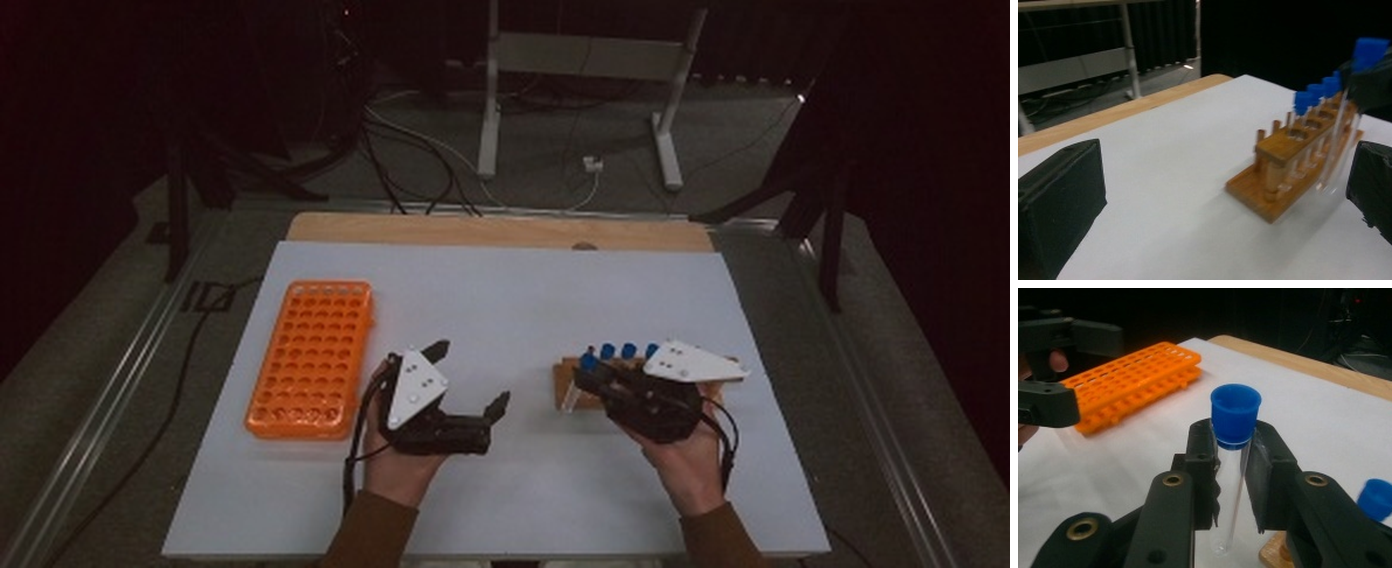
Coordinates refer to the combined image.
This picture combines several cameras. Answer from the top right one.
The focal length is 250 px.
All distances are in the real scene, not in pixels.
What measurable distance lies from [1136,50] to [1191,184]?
83.67 inches

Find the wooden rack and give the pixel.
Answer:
(1297,157)

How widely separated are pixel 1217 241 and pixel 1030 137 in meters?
0.381

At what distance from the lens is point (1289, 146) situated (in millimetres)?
239

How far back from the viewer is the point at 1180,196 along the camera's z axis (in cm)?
29.9

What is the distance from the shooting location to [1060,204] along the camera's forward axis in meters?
0.065

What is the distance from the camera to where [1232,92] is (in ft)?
1.796

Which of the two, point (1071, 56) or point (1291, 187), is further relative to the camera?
point (1071, 56)

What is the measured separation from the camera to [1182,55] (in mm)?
2561

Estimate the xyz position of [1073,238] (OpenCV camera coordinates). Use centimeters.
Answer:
(-3.6, 2.7, 6.9)

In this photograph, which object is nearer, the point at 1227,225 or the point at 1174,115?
the point at 1227,225

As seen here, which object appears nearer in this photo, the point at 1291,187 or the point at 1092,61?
the point at 1291,187

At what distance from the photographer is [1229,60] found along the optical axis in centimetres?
141.3

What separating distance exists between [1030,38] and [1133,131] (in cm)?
159.5

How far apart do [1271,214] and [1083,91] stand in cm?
208.7

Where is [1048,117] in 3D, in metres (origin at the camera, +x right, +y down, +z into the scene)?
(-1.041, -0.152, 1.662)

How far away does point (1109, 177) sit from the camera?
0.324 meters

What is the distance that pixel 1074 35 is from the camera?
174.4 cm
